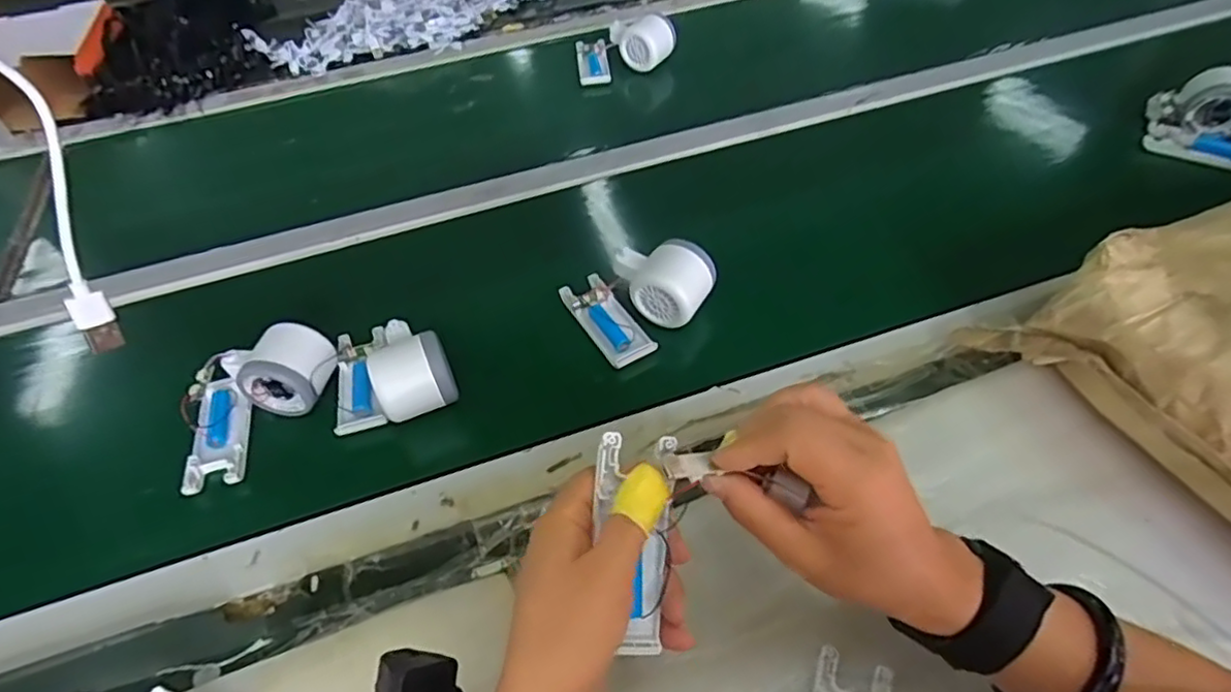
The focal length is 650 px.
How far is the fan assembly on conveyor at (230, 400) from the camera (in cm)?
49.8
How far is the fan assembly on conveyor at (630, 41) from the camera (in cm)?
84.7
